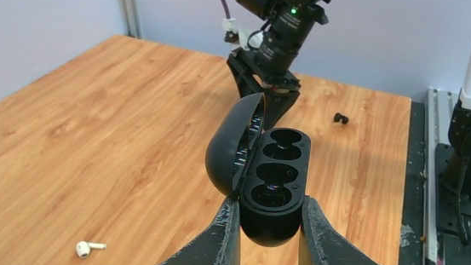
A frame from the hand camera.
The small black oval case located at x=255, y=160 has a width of 4.0 centimeters.
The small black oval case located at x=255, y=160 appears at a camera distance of 14.2 centimeters.
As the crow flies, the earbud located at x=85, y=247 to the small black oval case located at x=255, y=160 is 36.9 centimeters.
